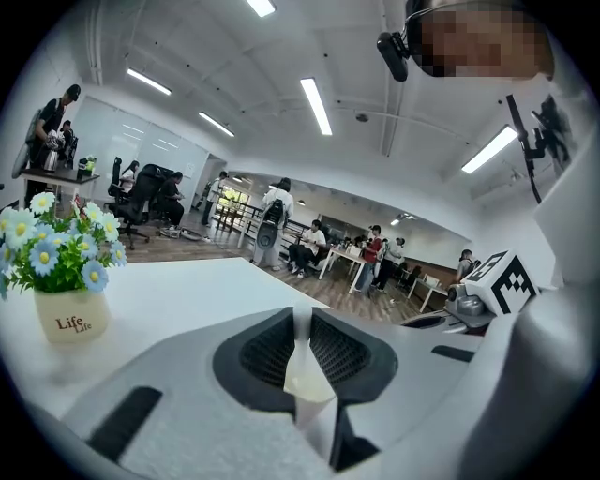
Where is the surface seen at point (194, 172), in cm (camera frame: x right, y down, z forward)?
(-348.4, -221.8, 374.7)

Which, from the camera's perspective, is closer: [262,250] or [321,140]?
[262,250]

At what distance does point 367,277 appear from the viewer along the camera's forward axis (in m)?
2.957

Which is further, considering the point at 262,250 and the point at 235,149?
the point at 235,149

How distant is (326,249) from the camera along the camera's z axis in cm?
299.5

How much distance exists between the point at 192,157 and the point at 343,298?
569.8 cm

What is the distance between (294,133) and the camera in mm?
3655

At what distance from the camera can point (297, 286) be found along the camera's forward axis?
225.8 centimetres

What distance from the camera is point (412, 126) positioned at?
5.885ft

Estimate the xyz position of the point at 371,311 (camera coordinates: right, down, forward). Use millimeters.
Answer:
(1238, 1267, 2176)

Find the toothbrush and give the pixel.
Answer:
(306, 369)

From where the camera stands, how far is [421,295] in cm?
353.9

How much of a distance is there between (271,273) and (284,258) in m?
1.129

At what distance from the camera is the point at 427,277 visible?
10.769 ft

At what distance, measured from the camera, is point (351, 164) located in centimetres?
316.1

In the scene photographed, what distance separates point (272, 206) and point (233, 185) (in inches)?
148.49

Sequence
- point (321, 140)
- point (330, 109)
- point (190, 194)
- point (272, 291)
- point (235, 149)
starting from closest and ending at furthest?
point (272, 291) < point (330, 109) < point (321, 140) < point (190, 194) < point (235, 149)

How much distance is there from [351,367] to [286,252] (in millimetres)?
3552
